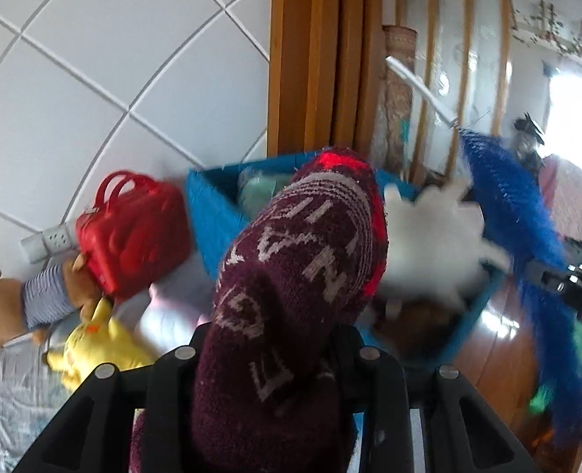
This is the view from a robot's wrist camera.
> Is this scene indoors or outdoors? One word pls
Indoors
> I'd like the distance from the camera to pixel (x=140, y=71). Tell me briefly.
21.1 in, roughly.
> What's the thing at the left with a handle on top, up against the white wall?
It's a red case or bag with a carry handle.
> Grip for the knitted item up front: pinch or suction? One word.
Pinch
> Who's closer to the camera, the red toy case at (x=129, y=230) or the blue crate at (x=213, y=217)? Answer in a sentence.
The blue crate is nearer.
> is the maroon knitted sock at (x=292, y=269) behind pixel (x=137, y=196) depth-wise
No.
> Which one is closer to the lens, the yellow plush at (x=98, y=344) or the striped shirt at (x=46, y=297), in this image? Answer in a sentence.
The yellow plush is closer to the camera.
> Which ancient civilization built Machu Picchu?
The Inca built Machu Picchu in the 15th century.
